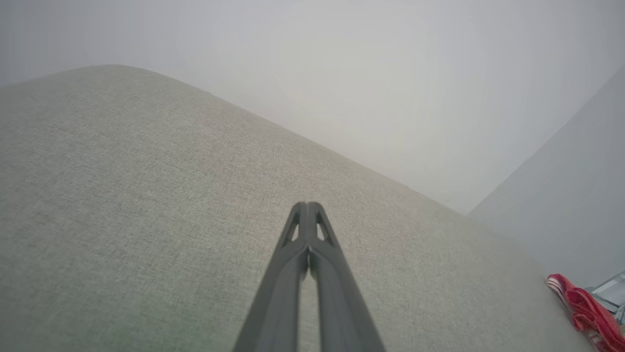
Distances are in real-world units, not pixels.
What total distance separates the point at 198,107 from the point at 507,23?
2.250 feet

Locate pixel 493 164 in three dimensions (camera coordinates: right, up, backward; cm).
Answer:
(55.4, 0.7, -72.2)

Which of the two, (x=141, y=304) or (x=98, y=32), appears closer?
(x=141, y=304)

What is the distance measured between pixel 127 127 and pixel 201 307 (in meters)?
0.230

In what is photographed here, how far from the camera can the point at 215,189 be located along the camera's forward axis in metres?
0.252

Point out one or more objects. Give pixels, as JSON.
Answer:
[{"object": "garment", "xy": [585, 310]}]

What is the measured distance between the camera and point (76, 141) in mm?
229

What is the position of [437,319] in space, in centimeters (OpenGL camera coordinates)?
(13.3, -16.3, -25.0)

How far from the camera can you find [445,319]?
0.254m

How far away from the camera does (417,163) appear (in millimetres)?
729

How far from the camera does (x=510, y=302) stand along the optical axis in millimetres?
335

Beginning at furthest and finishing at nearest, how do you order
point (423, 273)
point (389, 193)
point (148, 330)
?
point (389, 193) > point (423, 273) > point (148, 330)

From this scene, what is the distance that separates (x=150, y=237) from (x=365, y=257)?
211 millimetres

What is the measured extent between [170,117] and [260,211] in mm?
199

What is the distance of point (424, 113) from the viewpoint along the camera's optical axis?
64.8 cm

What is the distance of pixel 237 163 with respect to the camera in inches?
11.96

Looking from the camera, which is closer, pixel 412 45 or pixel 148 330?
pixel 148 330

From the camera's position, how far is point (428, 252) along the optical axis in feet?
1.091
